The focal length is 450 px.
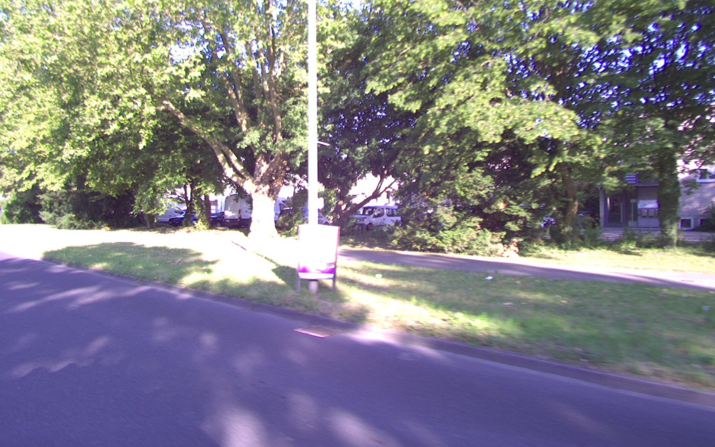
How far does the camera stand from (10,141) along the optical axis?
3170 cm

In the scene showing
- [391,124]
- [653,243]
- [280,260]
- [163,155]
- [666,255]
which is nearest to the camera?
[280,260]

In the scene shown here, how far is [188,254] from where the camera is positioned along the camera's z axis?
40.5 ft

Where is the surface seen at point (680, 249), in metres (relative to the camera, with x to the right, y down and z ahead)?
(9.85, 0.76, 14.52)

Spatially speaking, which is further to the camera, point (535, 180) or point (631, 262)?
point (535, 180)

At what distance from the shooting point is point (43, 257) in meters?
14.3

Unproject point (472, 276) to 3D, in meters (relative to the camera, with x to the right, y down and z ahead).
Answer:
(2.12, 0.94, 8.62)

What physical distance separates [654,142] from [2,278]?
1622 centimetres

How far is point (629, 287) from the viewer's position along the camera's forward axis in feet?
24.7

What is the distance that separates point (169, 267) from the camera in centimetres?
1002

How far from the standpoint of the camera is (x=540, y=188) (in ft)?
48.0

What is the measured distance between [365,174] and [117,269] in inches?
573

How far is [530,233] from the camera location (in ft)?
50.9

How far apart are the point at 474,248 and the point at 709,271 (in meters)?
6.69

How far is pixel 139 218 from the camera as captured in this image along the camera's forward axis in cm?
4003

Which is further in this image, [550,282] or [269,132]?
[269,132]

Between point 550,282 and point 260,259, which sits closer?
point 550,282

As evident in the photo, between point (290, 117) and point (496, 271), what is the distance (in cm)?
1324

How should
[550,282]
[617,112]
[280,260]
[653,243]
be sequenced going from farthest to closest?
[653,243] > [617,112] > [280,260] > [550,282]

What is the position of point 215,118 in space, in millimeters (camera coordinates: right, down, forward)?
(-8642, -6223, 26809)

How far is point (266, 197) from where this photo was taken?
74.4 feet

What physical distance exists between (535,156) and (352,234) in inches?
394

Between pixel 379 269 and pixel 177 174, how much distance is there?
18702mm
